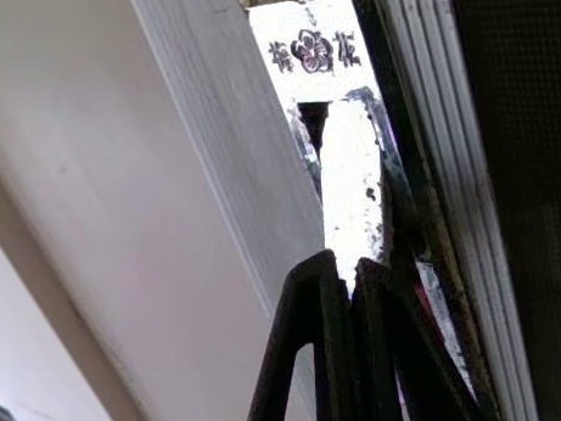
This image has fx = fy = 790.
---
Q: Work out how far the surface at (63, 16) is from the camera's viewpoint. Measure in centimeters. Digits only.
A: 58.9
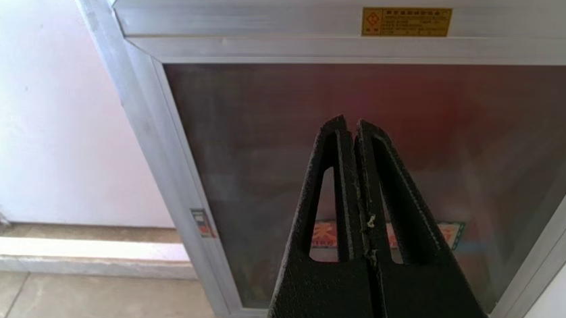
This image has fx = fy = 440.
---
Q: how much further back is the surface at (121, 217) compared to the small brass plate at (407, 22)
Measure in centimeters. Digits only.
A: 78.4
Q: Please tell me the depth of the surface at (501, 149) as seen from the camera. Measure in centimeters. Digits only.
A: 53.8
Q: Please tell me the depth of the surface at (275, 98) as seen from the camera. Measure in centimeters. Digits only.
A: 52.7
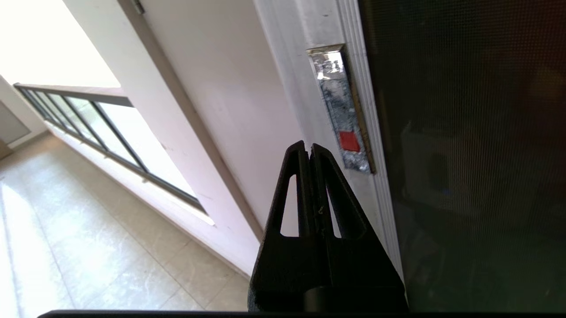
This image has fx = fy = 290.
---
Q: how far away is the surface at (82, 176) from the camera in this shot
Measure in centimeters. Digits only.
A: 403.4
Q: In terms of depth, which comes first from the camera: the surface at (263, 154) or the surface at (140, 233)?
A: surface at (263, 154)
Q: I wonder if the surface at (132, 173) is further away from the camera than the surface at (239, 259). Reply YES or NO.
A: YES
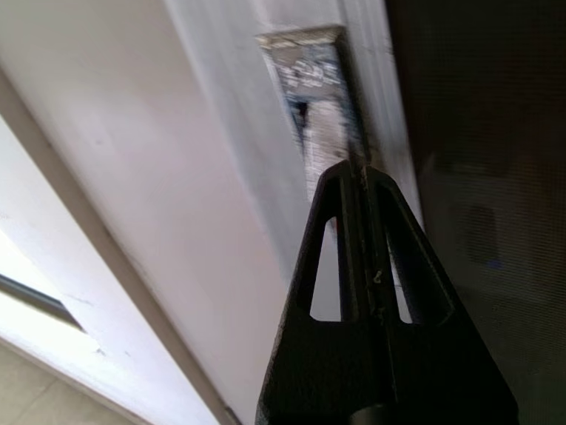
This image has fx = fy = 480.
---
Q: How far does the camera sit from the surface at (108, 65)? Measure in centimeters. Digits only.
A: 57.9
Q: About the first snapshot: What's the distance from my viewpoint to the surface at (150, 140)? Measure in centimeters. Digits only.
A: 61.6
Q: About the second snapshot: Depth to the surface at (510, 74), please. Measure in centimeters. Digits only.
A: 45.2
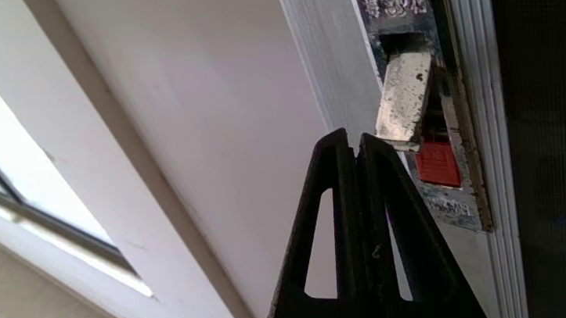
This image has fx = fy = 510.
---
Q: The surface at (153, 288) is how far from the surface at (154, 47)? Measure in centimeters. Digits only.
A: 95.4
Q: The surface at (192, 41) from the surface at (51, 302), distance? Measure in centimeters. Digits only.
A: 233.0
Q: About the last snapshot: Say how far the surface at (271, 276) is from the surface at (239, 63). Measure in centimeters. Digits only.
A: 50.3
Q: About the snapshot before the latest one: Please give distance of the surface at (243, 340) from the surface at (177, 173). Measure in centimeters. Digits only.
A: 39.8
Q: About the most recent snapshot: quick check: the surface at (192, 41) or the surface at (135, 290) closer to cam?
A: surface at (192, 41)
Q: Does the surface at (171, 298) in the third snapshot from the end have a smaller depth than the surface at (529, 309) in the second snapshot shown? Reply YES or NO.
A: NO
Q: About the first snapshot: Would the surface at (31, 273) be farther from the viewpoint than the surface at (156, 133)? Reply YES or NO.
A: YES
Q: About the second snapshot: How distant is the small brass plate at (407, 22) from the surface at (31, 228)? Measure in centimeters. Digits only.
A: 125.0
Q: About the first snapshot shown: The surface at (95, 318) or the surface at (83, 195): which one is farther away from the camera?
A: surface at (95, 318)
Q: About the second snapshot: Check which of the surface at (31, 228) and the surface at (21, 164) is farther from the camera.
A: surface at (31, 228)
